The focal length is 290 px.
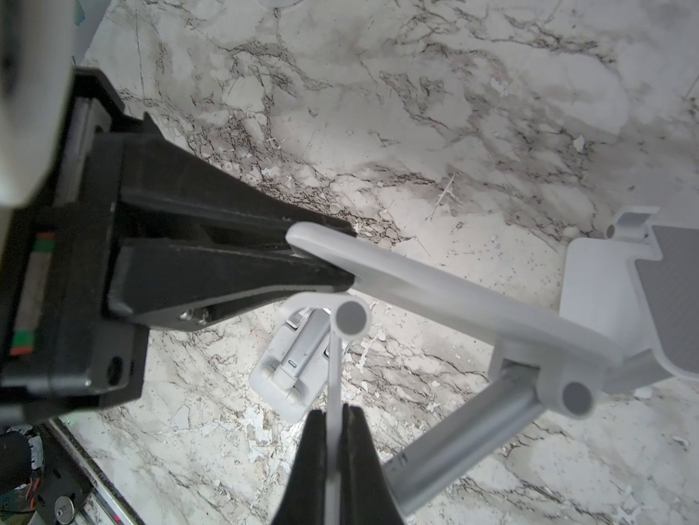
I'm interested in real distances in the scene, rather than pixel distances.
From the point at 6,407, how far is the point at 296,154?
11.58 inches

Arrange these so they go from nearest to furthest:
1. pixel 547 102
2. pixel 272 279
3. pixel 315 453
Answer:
pixel 315 453 → pixel 272 279 → pixel 547 102

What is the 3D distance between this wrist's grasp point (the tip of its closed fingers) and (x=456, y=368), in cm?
21.2

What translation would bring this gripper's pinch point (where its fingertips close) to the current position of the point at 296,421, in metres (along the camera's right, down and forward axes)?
(-0.043, 0.090, 0.180)

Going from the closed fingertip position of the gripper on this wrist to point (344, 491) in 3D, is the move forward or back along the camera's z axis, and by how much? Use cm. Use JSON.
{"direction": "back", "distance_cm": 2.5}

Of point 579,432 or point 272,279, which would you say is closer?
point 272,279

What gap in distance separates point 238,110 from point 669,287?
1.277 feet

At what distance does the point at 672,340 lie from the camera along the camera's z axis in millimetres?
165

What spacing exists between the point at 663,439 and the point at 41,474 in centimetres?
64.4

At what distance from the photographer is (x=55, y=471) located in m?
0.338

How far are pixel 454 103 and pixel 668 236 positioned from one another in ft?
0.610

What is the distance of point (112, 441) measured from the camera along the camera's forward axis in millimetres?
338

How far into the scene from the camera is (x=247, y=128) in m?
0.331

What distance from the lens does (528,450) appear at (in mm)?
263

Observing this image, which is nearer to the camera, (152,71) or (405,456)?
(405,456)

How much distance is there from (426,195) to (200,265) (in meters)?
0.246

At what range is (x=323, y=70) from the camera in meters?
0.318

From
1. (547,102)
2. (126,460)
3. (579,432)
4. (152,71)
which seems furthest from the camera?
(152,71)

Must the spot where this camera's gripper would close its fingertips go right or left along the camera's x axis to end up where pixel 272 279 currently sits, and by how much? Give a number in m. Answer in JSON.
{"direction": "left", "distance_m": 0.018}

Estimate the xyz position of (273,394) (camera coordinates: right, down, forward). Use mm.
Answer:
(-74, 118, 277)

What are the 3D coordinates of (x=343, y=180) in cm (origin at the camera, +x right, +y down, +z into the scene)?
(-0.8, -8.0, 30.7)

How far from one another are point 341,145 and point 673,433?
35.6cm

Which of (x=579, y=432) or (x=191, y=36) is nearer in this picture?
(x=579, y=432)

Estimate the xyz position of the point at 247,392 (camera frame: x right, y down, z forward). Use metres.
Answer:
(-0.112, 0.131, 0.311)

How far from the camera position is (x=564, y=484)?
258mm

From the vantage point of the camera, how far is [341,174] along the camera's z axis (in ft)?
1.009

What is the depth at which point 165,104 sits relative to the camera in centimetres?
35.4
